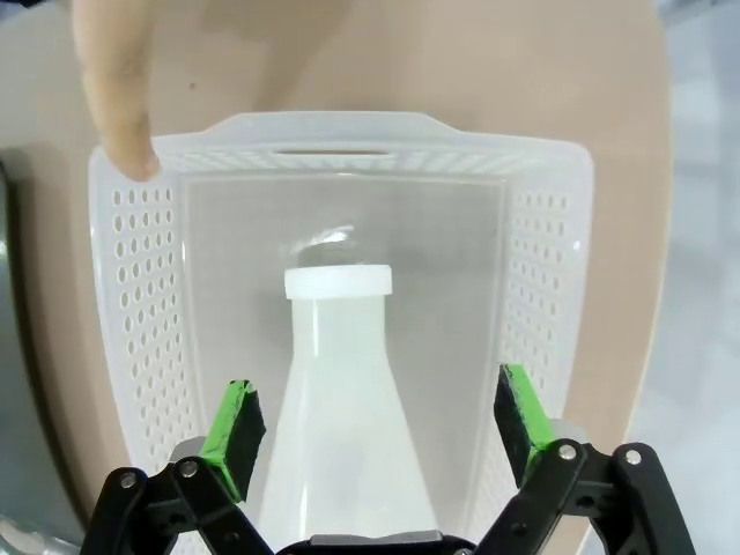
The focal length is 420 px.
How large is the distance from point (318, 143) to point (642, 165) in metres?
0.209

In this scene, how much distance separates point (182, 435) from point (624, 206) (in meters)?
0.313

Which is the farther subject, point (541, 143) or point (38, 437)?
point (38, 437)

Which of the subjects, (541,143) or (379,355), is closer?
(541,143)

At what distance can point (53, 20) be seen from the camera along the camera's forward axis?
0.192 m

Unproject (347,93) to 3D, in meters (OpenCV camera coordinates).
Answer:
(-0.013, -0.108, 0.215)

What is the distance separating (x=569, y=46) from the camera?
0.207 meters

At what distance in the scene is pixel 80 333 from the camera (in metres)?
0.245

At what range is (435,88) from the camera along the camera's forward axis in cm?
21.5

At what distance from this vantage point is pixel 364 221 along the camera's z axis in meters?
0.230

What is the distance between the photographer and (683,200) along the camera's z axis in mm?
762

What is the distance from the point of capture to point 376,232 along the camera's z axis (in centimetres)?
23.2

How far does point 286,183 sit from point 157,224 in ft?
0.244

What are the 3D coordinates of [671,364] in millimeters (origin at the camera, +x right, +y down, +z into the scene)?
(742, 188, 838)

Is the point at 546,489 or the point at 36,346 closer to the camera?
the point at 546,489

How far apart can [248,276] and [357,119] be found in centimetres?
12.4

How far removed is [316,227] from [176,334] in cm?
10.4

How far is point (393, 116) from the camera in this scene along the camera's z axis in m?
0.147

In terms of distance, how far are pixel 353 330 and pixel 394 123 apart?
9.4 centimetres

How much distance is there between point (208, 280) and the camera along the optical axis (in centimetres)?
23.6

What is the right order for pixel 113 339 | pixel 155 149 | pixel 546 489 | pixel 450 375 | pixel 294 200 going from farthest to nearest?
1. pixel 450 375
2. pixel 294 200
3. pixel 113 339
4. pixel 155 149
5. pixel 546 489

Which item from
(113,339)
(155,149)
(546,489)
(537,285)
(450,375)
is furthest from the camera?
(450,375)

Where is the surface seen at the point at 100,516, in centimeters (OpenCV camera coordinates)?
(-6.1, 5.1, 7.0)
